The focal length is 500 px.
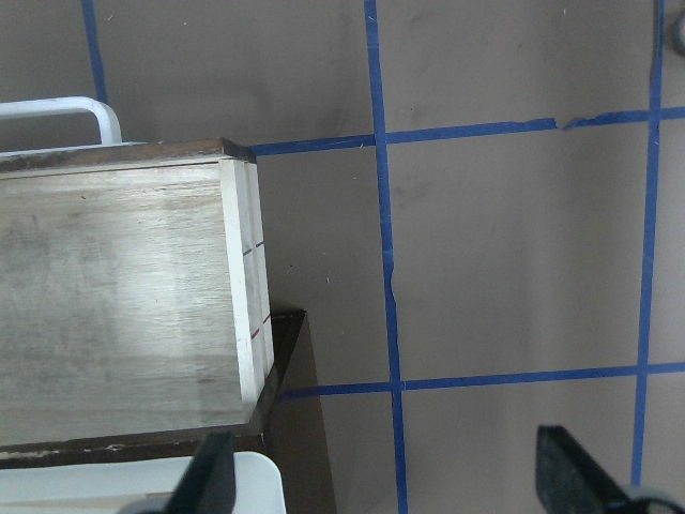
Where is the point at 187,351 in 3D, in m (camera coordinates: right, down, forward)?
(-0.112, 0.066, 0.356)

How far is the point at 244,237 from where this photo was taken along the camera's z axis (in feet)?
0.99

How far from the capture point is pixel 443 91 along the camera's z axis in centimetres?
43.1

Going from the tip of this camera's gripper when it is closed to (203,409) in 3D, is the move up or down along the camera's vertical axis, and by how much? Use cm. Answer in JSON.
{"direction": "down", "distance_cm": 5.2}

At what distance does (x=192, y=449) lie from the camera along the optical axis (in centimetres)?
27.8

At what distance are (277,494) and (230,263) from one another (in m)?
0.13

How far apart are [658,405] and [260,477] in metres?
0.41

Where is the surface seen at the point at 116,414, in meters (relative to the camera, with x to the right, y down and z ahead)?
(-0.167, 0.114, 0.363)

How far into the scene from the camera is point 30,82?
1.453 ft

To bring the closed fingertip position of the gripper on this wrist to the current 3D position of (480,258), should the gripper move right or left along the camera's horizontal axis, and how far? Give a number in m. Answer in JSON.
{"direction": "right", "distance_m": 0.114}

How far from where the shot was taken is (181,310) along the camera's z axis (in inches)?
13.84

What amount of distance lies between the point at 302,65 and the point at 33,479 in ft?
1.18

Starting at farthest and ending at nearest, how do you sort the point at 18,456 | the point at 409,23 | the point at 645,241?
the point at 645,241
the point at 409,23
the point at 18,456

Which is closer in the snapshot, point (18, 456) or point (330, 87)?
point (18, 456)

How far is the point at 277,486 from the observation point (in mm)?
280

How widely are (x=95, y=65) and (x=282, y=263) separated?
240 millimetres

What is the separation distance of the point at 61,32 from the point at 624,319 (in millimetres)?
574

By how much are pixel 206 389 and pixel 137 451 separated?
0.272ft

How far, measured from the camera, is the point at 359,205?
1.495 ft

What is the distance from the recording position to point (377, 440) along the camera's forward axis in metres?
0.51

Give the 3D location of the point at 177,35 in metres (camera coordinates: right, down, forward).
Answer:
(-0.144, -0.193, 0.429)

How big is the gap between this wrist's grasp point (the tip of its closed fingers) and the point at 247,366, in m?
0.16

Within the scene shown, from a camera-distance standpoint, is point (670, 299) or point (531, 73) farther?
point (670, 299)

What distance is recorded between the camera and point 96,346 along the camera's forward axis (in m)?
0.36

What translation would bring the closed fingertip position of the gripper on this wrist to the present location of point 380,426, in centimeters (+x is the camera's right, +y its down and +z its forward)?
(2.5, 11.2, 34.3)

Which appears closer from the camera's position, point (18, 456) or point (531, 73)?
point (18, 456)

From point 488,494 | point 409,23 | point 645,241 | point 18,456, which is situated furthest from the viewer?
point 488,494
